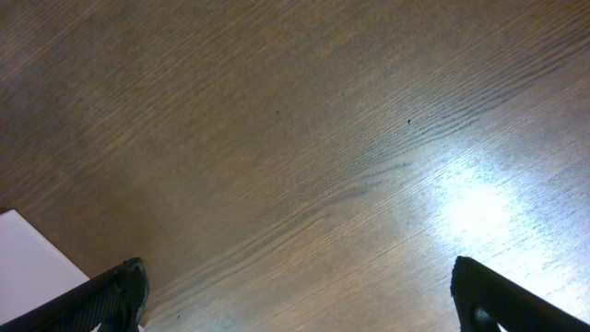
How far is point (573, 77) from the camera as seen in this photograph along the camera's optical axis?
0.284 meters

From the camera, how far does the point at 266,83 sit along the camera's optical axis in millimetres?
271

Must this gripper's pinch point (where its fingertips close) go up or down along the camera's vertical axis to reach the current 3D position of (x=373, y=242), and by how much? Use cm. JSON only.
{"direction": "down", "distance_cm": 4.8}

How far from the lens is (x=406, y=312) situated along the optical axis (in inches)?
13.69

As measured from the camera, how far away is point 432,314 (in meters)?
0.350

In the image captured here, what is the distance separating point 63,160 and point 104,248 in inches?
3.82

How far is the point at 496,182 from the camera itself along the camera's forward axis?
1.013 feet

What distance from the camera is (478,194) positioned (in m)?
0.311

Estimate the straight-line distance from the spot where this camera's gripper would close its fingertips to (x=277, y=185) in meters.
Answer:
0.205

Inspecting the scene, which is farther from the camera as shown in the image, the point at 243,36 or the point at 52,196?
the point at 52,196

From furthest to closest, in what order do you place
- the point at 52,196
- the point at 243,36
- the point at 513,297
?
the point at 52,196 > the point at 243,36 > the point at 513,297

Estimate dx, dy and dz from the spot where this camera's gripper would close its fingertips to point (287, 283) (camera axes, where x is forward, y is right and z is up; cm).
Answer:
(23.5, -0.5, -9.6)

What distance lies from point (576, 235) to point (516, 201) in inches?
3.49

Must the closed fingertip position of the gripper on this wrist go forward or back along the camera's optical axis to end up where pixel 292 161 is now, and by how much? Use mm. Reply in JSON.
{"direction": "forward", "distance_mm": 198}

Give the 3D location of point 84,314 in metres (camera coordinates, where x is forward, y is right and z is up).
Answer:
(0.068, -0.047, -0.034)

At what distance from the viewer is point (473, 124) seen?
291mm

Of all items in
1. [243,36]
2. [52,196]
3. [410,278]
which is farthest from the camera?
[410,278]

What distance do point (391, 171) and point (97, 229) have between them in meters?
0.304

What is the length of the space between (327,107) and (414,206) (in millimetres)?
139

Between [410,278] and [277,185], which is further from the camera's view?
[410,278]

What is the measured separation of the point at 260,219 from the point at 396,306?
0.192 meters

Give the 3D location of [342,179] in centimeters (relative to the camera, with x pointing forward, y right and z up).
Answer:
(30.0, 5.0, -1.4)

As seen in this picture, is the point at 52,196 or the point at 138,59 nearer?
the point at 138,59

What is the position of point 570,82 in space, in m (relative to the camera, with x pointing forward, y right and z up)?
(0.284, 0.267, 0.079)

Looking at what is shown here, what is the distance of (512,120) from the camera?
0.957ft

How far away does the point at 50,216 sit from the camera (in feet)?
0.971

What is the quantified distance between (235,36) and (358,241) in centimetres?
23.5
